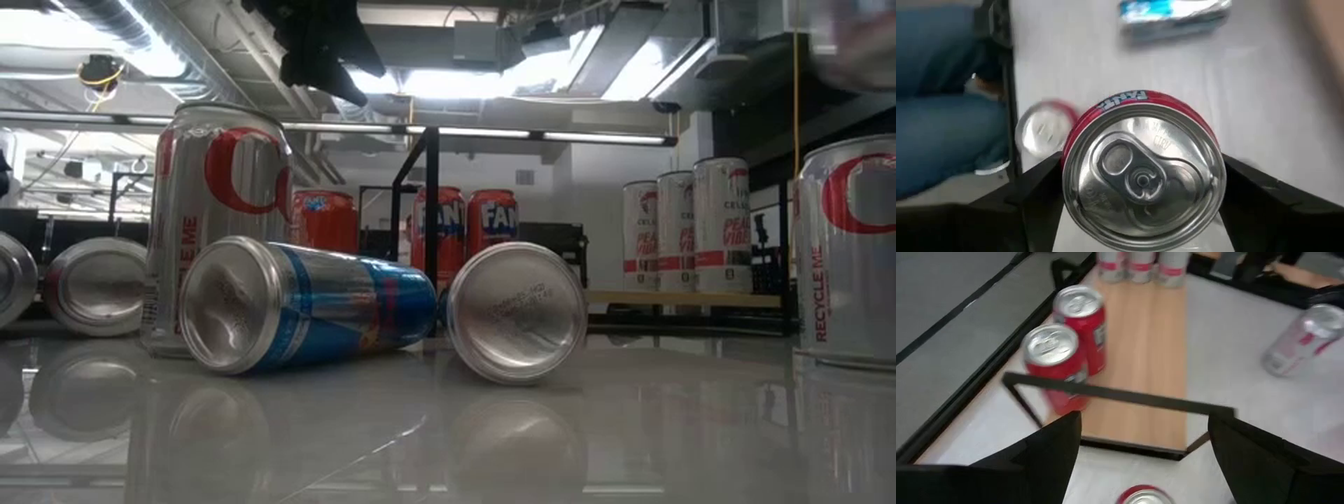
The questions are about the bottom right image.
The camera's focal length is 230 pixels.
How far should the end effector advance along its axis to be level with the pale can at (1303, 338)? About 25.4 centimeters.
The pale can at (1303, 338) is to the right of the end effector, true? yes
